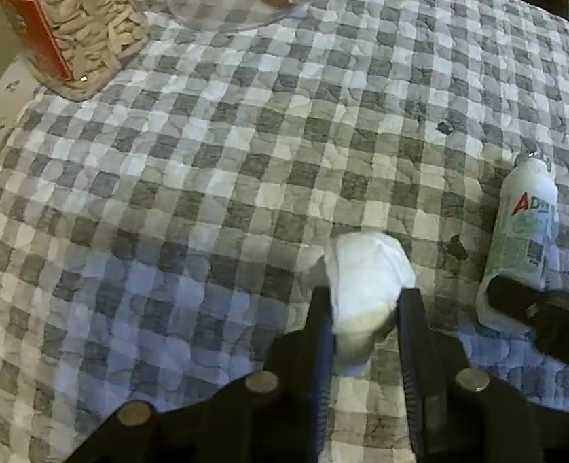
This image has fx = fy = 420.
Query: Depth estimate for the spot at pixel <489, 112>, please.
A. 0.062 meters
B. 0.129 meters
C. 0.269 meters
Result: C.
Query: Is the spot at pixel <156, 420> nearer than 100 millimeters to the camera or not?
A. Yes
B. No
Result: A.
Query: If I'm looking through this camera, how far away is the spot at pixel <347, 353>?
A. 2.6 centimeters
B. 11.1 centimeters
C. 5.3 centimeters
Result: B.
